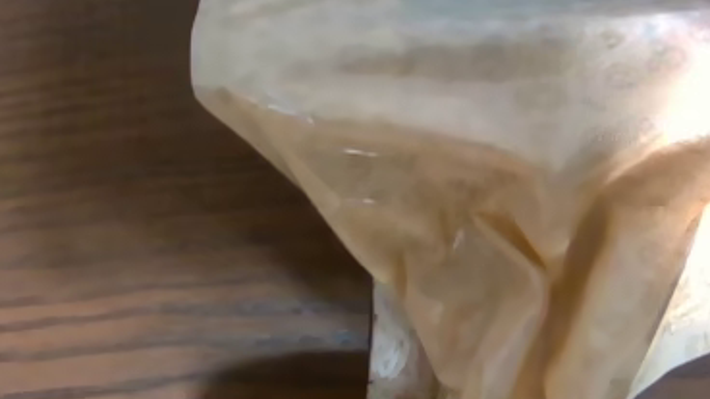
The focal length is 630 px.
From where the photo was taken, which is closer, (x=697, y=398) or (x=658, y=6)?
(x=658, y=6)

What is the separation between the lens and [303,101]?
126 millimetres

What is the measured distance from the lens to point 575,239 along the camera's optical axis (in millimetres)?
125

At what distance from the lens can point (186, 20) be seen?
16.3 centimetres

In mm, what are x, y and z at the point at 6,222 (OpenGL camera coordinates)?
(-96, -6, -161)

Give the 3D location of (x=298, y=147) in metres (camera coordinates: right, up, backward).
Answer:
(-0.012, 0.011, -0.129)

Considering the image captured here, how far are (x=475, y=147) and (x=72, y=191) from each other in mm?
106

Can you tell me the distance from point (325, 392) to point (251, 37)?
0.092 metres

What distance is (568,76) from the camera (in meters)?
0.123

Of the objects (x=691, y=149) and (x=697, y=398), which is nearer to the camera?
(x=691, y=149)

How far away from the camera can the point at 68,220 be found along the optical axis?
0.162 meters

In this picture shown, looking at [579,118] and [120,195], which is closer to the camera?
[579,118]

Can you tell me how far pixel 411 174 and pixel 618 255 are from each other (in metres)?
0.041

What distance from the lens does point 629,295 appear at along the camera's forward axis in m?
0.122

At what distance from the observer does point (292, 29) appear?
129mm

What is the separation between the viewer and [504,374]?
0.122 m

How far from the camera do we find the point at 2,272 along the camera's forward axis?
161mm

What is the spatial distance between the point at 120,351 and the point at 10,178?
0.185 ft

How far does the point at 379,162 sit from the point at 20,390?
119mm

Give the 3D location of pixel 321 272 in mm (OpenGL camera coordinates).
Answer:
(-9, -19, -164)
